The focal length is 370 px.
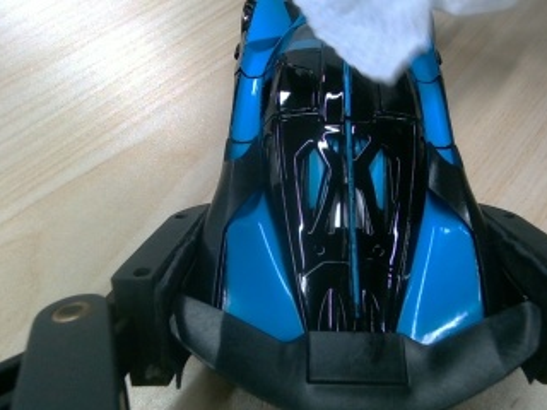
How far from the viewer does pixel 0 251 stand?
0.12m

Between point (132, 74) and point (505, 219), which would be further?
point (132, 74)

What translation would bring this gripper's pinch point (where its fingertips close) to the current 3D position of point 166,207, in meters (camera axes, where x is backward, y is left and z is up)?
(-0.008, 0.053, 0.007)

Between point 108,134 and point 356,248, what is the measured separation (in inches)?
4.05

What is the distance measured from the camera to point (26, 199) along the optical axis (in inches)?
4.93

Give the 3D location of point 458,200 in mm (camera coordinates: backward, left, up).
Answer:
(-76, -40, 1)

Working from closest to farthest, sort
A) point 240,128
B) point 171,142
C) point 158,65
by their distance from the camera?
point 240,128, point 171,142, point 158,65

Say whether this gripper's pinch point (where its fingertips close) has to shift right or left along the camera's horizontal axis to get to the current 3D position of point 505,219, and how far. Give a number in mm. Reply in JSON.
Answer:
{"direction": "right", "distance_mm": 32}

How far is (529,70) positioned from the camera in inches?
5.58

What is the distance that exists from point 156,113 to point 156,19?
5.8 cm

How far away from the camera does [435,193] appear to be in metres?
0.08

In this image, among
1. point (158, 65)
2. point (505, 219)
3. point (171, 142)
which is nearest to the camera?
point (505, 219)

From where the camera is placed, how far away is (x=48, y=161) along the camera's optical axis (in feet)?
0.43

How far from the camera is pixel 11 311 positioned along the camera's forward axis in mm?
107

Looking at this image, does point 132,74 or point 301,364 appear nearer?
point 301,364

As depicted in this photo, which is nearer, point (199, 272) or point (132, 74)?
point (199, 272)

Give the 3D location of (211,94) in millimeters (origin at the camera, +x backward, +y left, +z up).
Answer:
(-144, 23, 42)

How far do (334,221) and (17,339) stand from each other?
89 millimetres

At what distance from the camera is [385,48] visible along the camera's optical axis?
9.0 cm

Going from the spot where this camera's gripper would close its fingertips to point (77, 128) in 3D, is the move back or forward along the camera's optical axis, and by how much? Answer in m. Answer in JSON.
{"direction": "forward", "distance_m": 0.027}

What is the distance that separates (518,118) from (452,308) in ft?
0.32

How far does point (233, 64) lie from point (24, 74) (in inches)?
3.27

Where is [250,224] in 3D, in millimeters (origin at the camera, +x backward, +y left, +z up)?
(-81, 5, -4)

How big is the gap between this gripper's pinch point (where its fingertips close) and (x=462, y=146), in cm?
5.6

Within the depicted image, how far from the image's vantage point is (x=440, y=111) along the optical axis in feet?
0.32

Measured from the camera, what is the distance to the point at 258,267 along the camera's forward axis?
78 mm

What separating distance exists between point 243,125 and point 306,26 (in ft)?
0.12
